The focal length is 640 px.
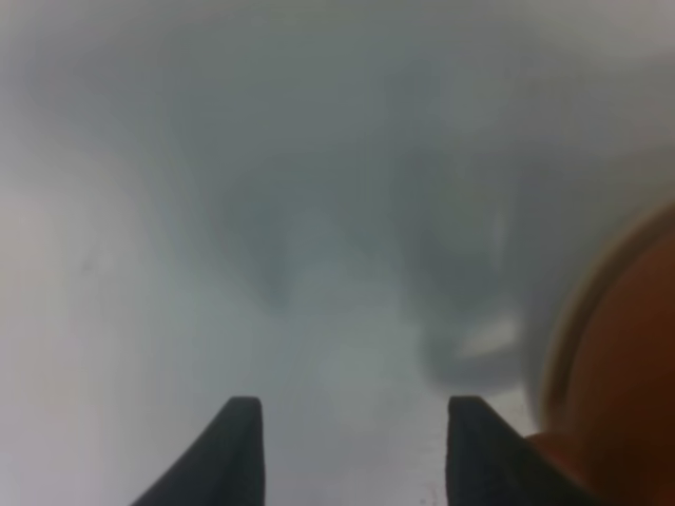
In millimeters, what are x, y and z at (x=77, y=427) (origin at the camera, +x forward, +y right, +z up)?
(177, -73, -47)

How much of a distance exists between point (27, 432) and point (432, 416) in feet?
0.36

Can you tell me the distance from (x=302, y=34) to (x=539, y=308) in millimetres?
89

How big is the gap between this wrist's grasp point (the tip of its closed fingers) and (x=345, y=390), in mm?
48

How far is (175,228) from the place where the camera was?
16.2 centimetres

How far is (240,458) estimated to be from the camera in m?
0.10

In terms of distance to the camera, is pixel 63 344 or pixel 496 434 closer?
pixel 496 434

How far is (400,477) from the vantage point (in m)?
0.18

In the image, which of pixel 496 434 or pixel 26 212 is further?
pixel 26 212

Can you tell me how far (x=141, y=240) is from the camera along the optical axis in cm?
16.3

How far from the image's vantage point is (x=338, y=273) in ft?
0.54

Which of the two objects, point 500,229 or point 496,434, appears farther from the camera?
point 500,229

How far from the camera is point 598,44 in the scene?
5.75 inches

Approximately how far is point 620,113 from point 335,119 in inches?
2.61

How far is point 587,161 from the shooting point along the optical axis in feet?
0.50

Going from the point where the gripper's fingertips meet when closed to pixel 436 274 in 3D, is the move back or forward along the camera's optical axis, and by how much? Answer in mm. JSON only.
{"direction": "forward", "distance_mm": 38}

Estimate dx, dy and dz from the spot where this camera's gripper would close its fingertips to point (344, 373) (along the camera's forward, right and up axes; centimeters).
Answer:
(4.6, -0.3, -0.1)

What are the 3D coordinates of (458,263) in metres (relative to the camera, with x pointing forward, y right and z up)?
(0.161, 0.029, -0.002)

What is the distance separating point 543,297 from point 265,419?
0.263ft

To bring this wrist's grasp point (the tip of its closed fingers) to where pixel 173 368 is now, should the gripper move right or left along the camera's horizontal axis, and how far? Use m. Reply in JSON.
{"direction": "left", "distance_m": 0.049}

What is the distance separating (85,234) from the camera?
0.16 meters

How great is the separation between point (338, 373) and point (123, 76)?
9.1 centimetres

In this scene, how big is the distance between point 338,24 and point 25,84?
0.08m

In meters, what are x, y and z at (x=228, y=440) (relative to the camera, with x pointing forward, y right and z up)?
(0.100, -0.018, -0.028)

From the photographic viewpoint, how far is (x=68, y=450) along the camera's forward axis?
179 mm
